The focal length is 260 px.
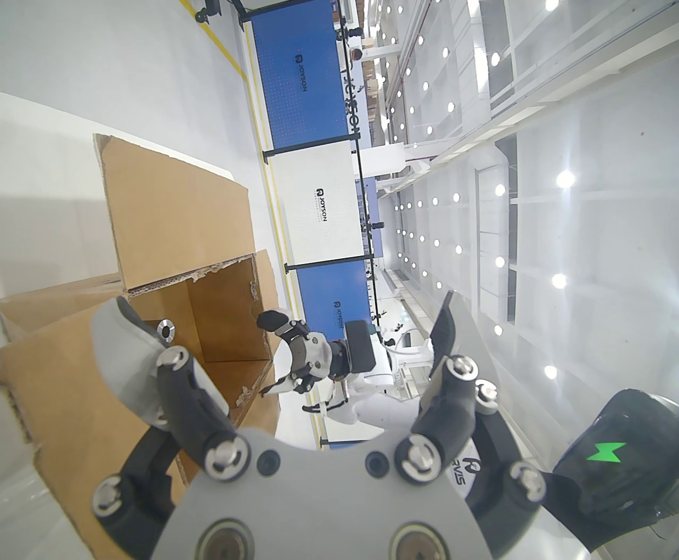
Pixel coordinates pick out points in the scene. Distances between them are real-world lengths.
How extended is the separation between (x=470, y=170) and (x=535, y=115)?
159.6 cm

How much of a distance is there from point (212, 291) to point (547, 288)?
523.5 centimetres

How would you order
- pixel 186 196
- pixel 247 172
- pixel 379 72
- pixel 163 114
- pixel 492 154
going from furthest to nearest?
1. pixel 379 72
2. pixel 492 154
3. pixel 247 172
4. pixel 163 114
5. pixel 186 196

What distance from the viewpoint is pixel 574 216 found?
343.0 cm

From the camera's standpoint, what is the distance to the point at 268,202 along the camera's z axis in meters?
3.00

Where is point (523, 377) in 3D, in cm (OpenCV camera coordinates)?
(376.7, 175.1, 462.3)

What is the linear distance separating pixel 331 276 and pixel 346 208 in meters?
0.88

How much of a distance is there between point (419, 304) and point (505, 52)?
18.390 ft

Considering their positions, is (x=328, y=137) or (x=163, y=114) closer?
(x=163, y=114)

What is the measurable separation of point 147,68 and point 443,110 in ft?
19.81

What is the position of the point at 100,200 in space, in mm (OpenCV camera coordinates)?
(-313, -118, 339)

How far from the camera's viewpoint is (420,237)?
295.14 inches

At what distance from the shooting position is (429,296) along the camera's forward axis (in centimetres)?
744.7

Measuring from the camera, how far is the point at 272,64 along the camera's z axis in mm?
2742

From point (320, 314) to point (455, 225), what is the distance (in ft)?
14.73

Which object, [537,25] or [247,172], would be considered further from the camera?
[537,25]

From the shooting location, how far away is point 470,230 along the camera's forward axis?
5424 millimetres

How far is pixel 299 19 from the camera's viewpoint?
2.61 metres

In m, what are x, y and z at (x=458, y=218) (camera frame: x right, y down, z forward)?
(3.165, -1.553, 5.920)

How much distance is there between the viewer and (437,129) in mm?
5687

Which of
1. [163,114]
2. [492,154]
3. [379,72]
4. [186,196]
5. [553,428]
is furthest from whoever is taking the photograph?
[379,72]

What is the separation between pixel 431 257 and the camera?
7.37m
